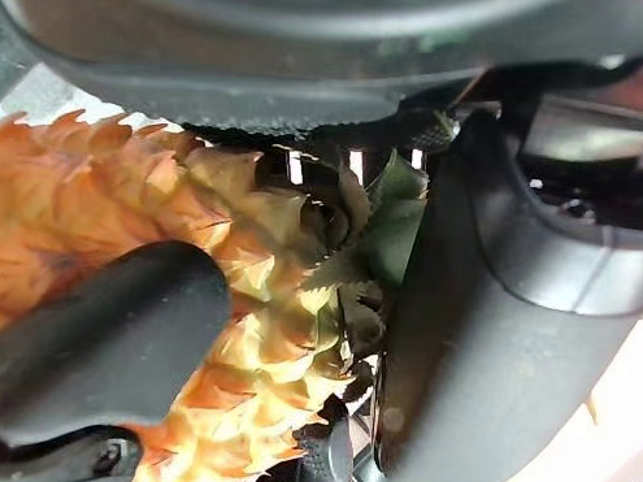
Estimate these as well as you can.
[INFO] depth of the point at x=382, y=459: 3.6in
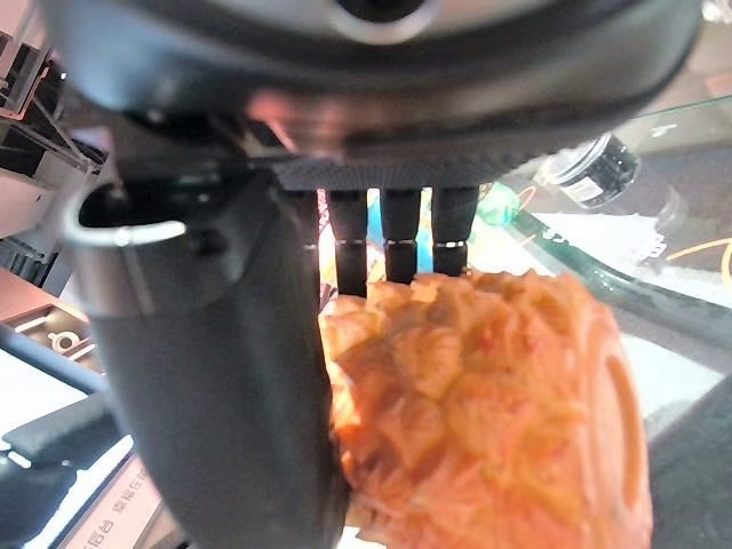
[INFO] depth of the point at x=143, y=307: 2.0in
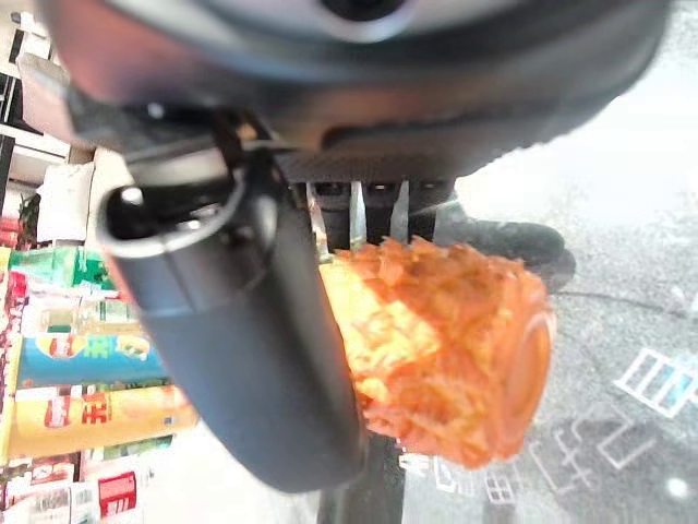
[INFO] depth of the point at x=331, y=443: 3.2in
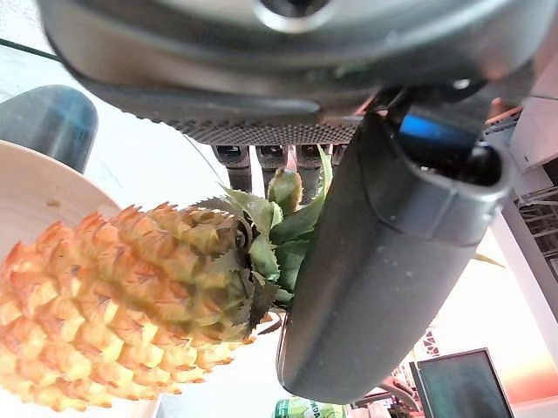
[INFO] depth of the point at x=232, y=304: 3.7in
